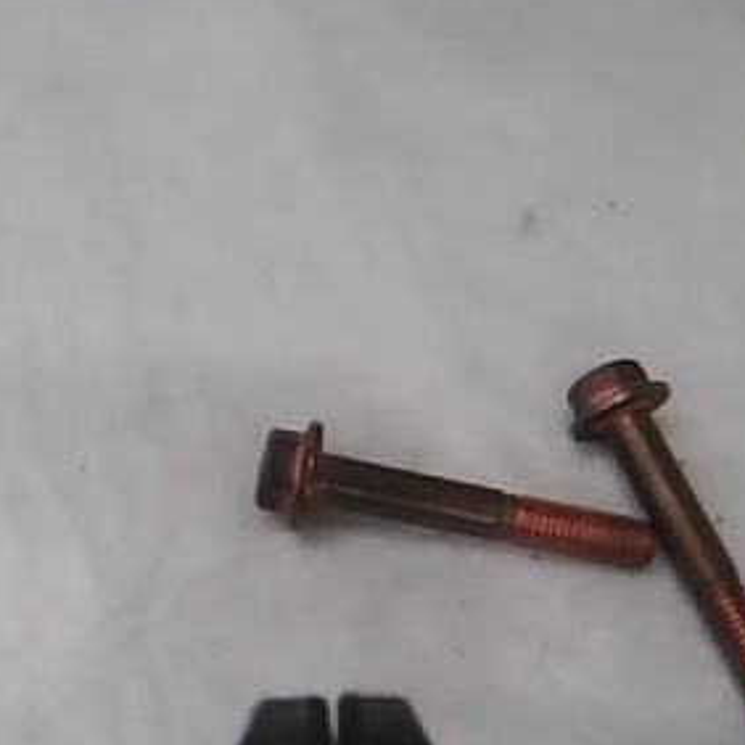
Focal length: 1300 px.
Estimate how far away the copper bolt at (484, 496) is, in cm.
24.5
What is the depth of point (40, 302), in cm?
26.2
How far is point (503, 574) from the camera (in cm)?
24.5
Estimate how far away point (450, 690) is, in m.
0.23
